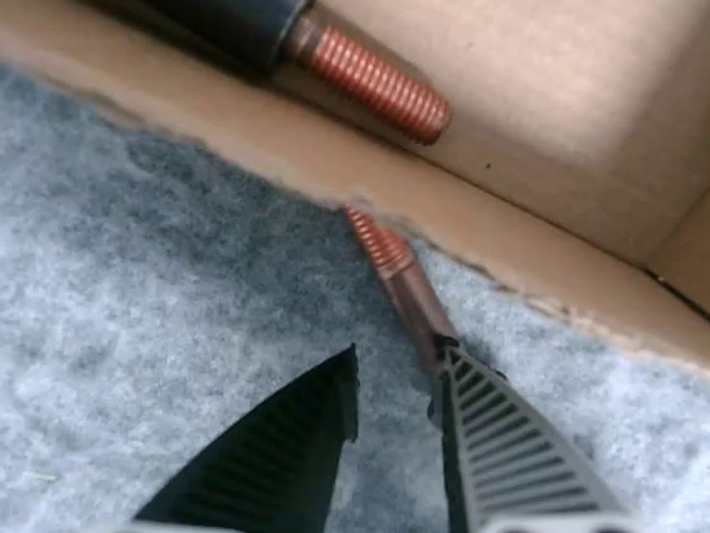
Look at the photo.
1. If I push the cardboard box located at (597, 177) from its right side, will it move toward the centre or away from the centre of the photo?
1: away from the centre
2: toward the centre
2
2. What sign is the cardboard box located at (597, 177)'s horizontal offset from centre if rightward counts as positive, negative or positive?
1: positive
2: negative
1
